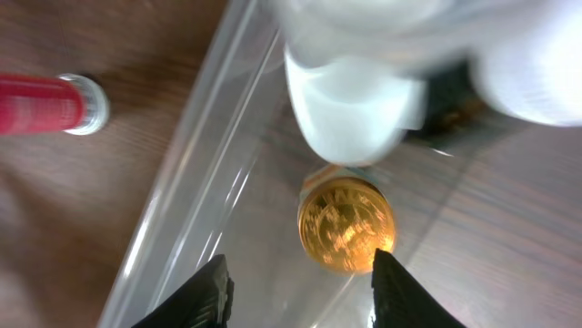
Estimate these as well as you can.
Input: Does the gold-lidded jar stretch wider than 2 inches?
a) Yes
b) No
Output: b
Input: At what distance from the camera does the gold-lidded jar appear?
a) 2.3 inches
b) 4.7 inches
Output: b
